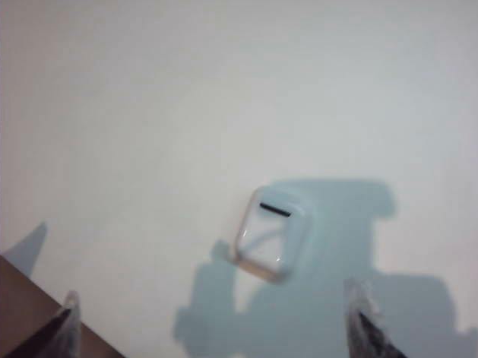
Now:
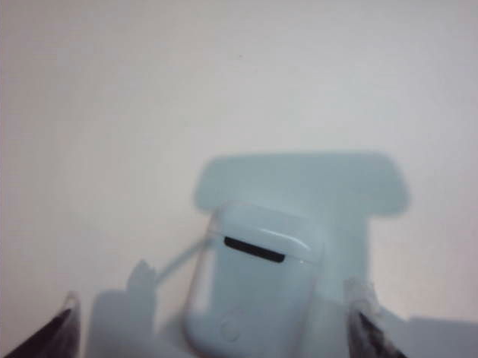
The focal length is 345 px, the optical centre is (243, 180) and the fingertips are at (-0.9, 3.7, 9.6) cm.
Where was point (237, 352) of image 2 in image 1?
[262, 258]
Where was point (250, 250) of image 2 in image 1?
[273, 210]
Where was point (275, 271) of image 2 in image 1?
[285, 220]
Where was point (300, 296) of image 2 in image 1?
[298, 233]
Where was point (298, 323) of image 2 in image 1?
[295, 247]
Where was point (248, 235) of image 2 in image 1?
[272, 202]
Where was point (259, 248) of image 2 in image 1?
[278, 209]
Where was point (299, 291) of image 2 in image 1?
[297, 231]
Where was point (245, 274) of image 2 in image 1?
[269, 221]
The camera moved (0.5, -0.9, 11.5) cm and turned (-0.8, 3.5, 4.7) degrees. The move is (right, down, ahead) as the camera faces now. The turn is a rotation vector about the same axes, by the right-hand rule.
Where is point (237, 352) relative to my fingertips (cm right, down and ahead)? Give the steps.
Match in image 1: (262, 258)
Lens distortion: small
Without the rotation = (262, 258) rotated by (0.8, -3.5, -4.7) degrees = (247, 252)
Parallax in y = 252 - 352 = -100 px
Pixels from centre = 252 - 180 = 72 px
Depth = (focal length · move down - pixels from centre · move ahead) / parallax = (345 · (-0.9) - 72 · 11.5) / (-100) = (-310.5 - 828) / (-100) = -1138.5 / (-100) = 11.4 cm
Right of the camera = (x - centre x) · depth / focal length = (237 - 243) · 11.4 / 345 = -0.2 cm
Down from the camera = (y - centre y) · depth / focal length = (352 - 180) · 11.4 / 345 = 5.7 cm
From the fingertips = (right, down, depth) - fingertips = (-0.2, 5.7, 11.4) - (-0.9, 3.7, 9.6) = (0.7, 2.0, 1.8) cm
Between the fingers? no
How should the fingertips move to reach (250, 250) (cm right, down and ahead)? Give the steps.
Match in image 1: (273, 210)
Lens distortion: small
Without the rotation = (273, 210) rotated by (0.8, -3.5, -4.7) degrees = (254, 203)
Parallax in y = 203 - 250 = -47 px
Pixels from centre = 203 - 180 = 23 px
Depth = (focal length · move down - pixels from centre · move ahead) / parallax = (345 · (-0.9) - 23 · 11.5) / (-47) = (-310.5 - 264.5) / (-47) = -575 / (-47) = 12.2 cm
Right of the camera = (x - centre x) · depth / focal length = (250 - 243) · 12.2 / 345 = 0.2 cm
Down from the camera = (y - centre y) · depth / focal length = (250 - 180) · 12.2 / 345 = 2.5 cm
From the fingertips = (right, down, depth) - fingertips = (0.2, 2.5, 12.2) - (-0.9, 3.7, 9.6) = (1.1, -1.2, 2.6) cm
Between the fingers? no
